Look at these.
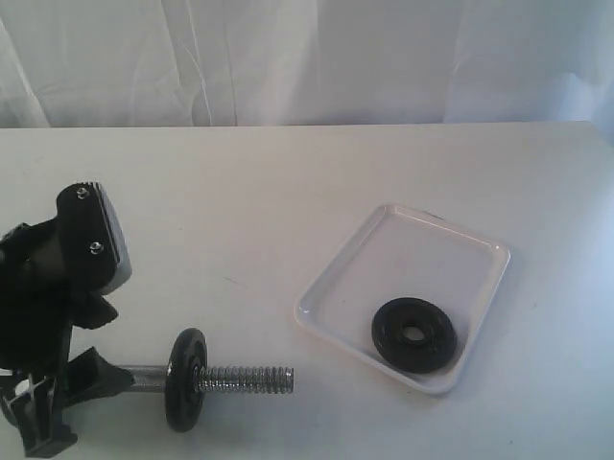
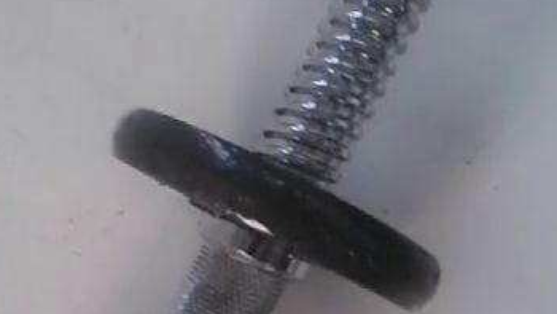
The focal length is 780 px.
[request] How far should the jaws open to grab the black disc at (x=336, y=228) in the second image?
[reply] 0.014 metres.
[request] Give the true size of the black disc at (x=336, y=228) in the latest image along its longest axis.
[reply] 0.082 metres.
